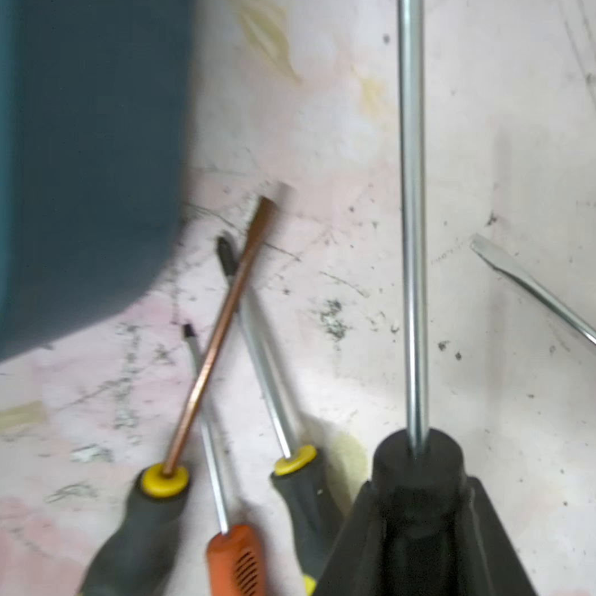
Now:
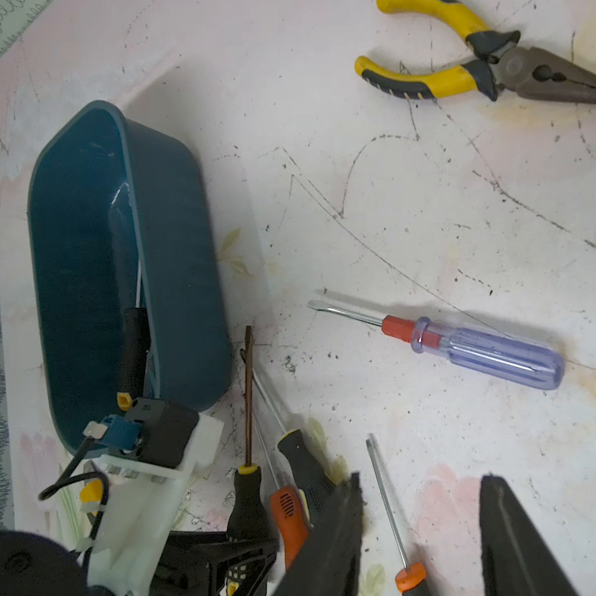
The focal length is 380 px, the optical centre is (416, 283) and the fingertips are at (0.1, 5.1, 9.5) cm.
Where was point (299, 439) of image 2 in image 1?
[320, 475]
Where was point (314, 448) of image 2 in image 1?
[339, 492]
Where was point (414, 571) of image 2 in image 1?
out of view
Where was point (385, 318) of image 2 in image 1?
out of view
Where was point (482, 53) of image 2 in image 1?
out of view
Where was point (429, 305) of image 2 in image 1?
out of view
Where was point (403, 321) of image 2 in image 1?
out of view
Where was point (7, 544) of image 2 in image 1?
out of view
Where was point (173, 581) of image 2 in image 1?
out of view
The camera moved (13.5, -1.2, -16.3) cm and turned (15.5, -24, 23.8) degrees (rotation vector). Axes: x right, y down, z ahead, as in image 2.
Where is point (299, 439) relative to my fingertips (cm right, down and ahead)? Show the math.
Match in image 1: (320, 475)
Lens distortion: small
Corrected for the turn = (320, 475) rotated by (-15.5, 24, -23.8) degrees = (608, 629)
Shift in x = 608 − 299 = 309 px
Pixels from centre = 608 − 416 = 192 px
Depth = (focal length × move right − pixels from centre × move ahead) / shift = (380 × 13.5 − 192 × (-16.3)) / 309 = (5130 − (-3129.6)) / 309 = 8259.6 / 309 = 26.7 cm
Right of the camera ≈ -8.2 cm
Down from the camera ≈ 10.3 cm
From the fingertips = (right, down, depth) − fingertips = (-8.2, 10.3, 26.7) − (0.1, 5.1, 9.5) = (-8.3, 5.2, 17.2) cm
Between the fingers? no
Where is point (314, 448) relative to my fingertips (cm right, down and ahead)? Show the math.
Match in image 1: (339, 492)
Lens distortion: small
Corrected for the turn = (339, 492) rotated by (-15.5, 24, -23.8) degrees = (644, 652)
Shift in x = 644 − 314 = 330 px
Pixels from centre = 644 − 416 = 228 px
Depth = (focal length × move right − pixels from centre × move ahead) / shift = (380 × 13.5 − 228 × (-16.3)) / 330 = (5130 − (-3716.4)) / 330 = 8846.4 / 330 = 26.8 cm
Right of the camera ≈ -7.2 cm
Down from the camera ≈ 10.9 cm
From the fingertips = (right, down, depth) − fingertips = (-7.2, 10.9, 26.8) − (0.1, 5.1, 9.5) = (-7.3, 5.8, 17.3) cm
Between the fingers? no
